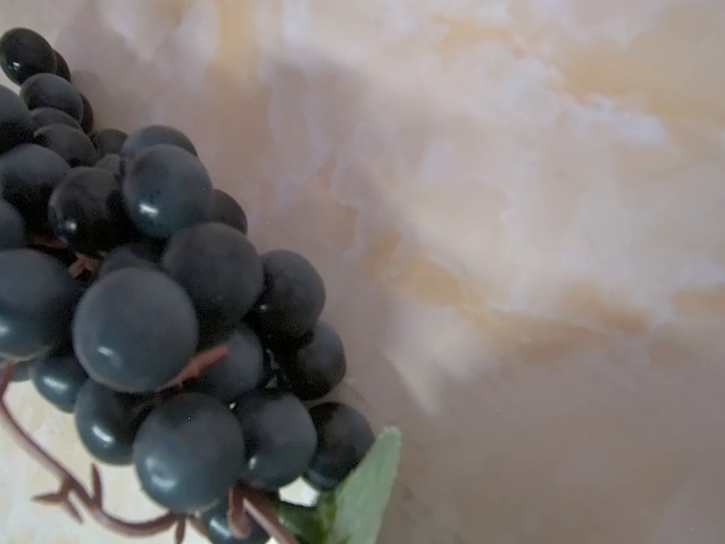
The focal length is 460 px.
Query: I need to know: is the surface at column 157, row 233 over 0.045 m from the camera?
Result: yes
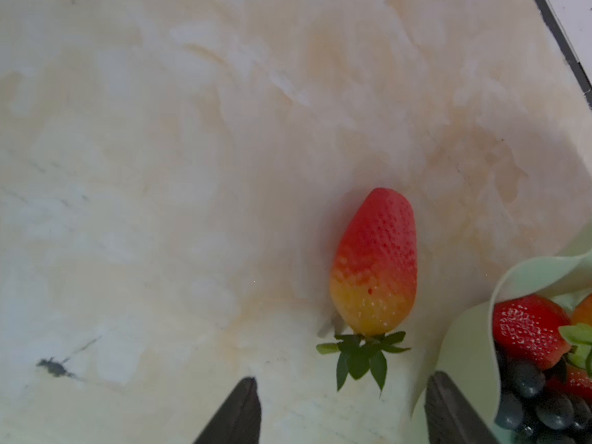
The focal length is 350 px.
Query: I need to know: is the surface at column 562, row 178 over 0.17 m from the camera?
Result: yes
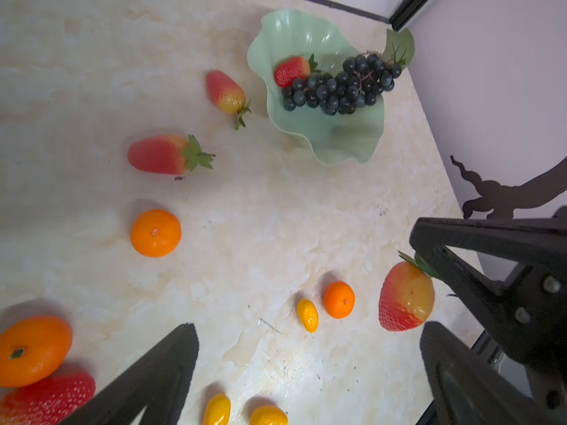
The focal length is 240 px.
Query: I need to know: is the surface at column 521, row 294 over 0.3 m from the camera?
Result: no
